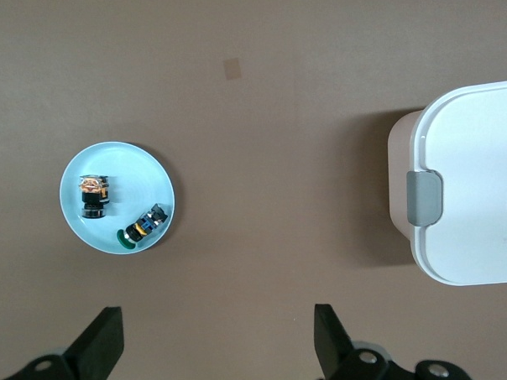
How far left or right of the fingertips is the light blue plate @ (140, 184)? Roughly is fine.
Left 15 cm
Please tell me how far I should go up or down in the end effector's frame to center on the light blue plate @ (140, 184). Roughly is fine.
Up 4 cm
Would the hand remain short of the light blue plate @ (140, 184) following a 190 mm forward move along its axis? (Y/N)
Y
